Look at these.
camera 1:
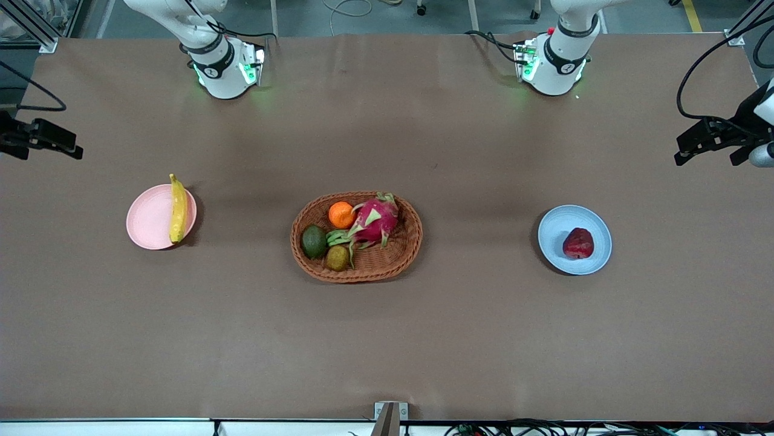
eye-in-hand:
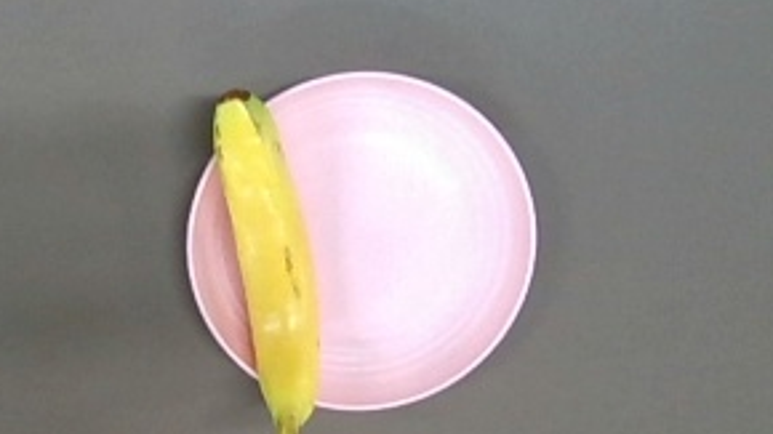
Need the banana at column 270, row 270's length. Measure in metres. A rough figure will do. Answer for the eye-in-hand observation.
At full length, the banana at column 270, row 270 measures close to 0.18 m.
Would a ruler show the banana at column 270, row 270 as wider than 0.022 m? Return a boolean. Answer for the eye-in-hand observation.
true
